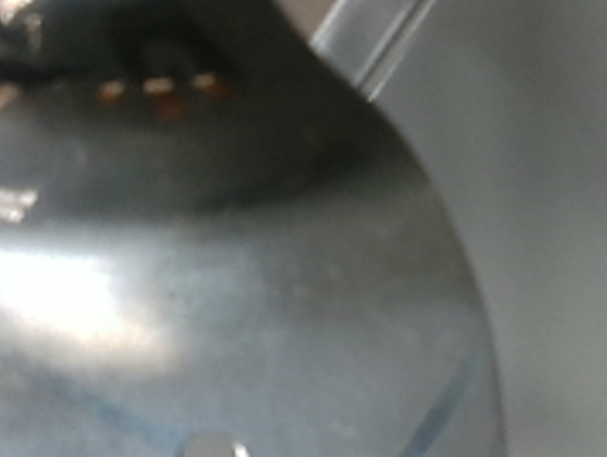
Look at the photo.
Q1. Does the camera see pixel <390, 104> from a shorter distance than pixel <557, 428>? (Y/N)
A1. Y.

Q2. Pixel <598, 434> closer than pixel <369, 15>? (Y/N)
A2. N.

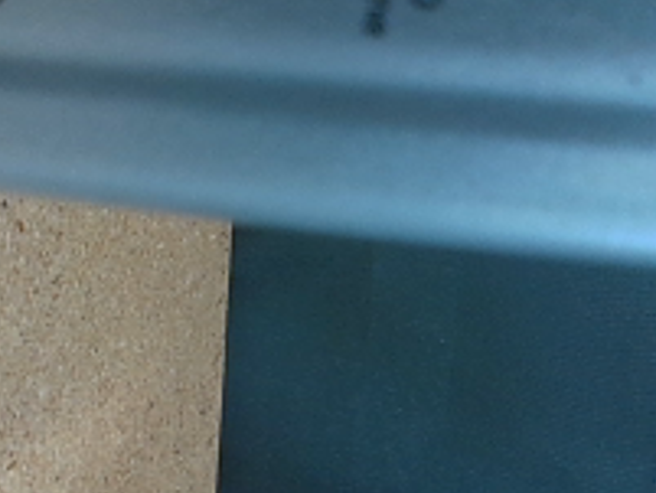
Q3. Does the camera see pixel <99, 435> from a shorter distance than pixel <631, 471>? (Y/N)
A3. Y.

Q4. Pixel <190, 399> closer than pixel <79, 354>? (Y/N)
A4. N.

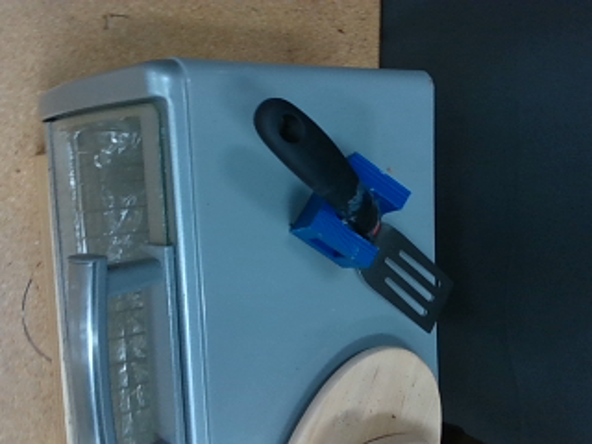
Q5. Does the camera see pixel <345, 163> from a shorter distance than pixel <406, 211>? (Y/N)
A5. Y.

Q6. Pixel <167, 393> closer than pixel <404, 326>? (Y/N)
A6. Y.

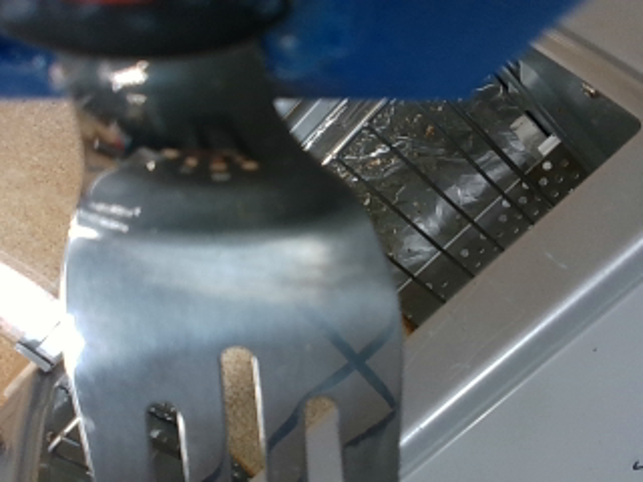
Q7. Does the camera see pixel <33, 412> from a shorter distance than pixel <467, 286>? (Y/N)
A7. N.

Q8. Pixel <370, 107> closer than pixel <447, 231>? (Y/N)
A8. Y.

